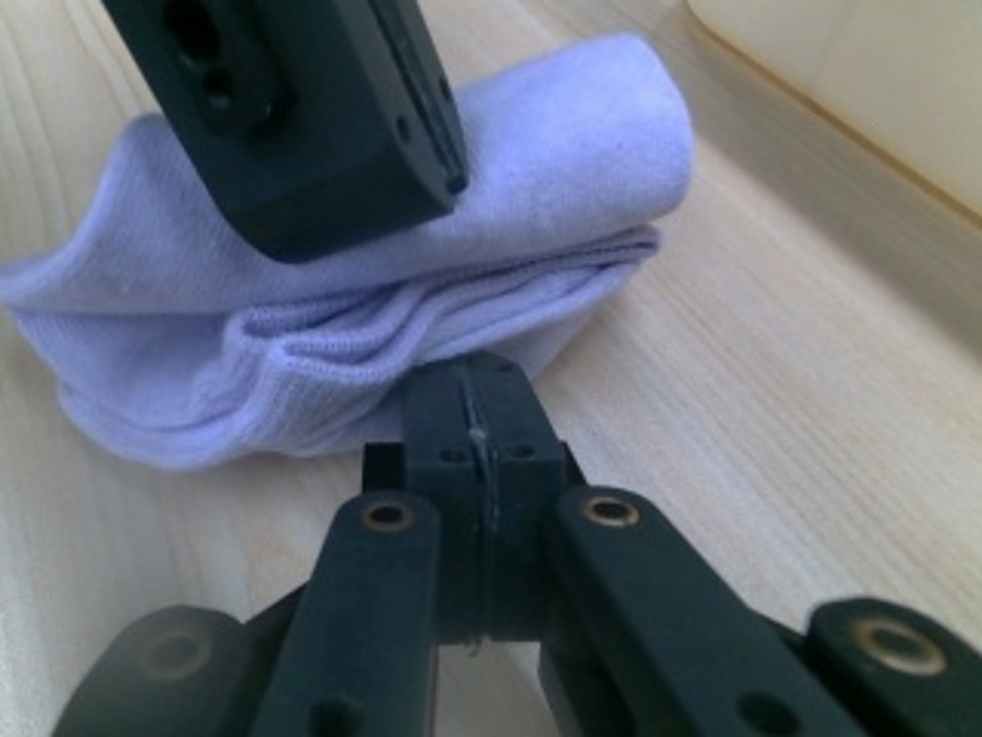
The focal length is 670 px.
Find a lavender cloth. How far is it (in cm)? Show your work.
Pixel: (225, 354)
Opposite edges: (17, 323), (667, 210)
Span in the image = √((667 - 17)² + (323 - 210)²) = 660 px
Real span ≈ 9.9 cm
Distance = focal length × real span / span in the image = 670 × 9.9 / 660 = 10.1 cm
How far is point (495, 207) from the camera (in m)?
0.089
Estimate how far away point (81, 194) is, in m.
0.153
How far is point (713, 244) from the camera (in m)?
0.133
